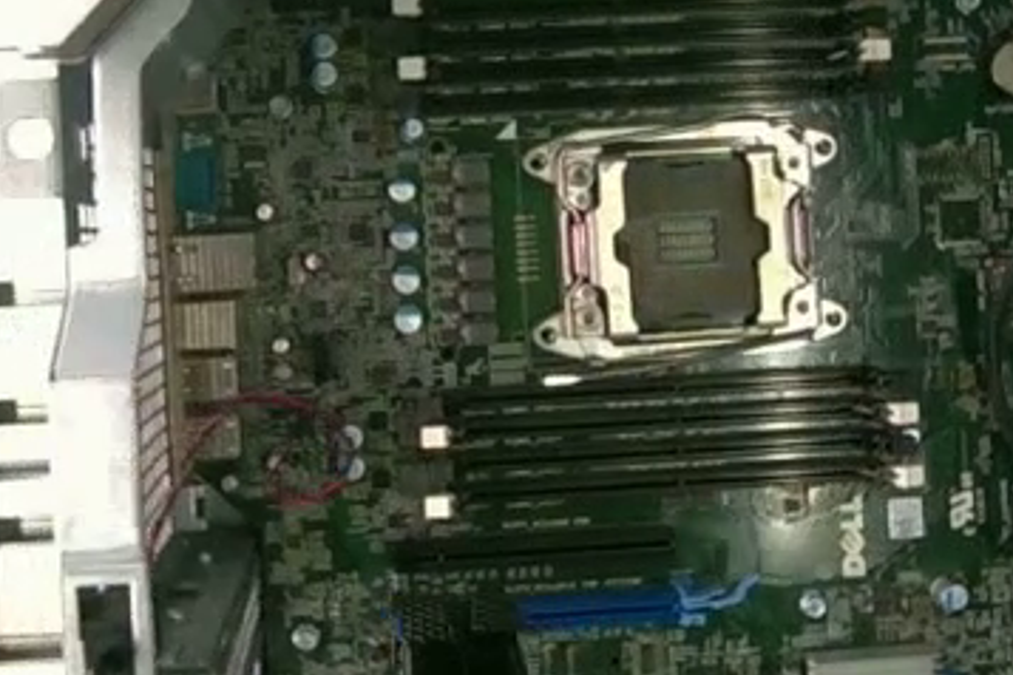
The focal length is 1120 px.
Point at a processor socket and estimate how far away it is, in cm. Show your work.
Location: (682, 222)
Edge pixels: (564, 246), (810, 234)
Size in the image = sqrt((810 - 564)^2 + (246 - 234)^2) = 246 px
Physical size: about 8.0 cm
Depth = focal length * physical size / size in the image = 1120 * 8.0 / 246 = 36.4 cm
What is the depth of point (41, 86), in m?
0.227
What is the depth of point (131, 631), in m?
0.209
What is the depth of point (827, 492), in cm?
36.2
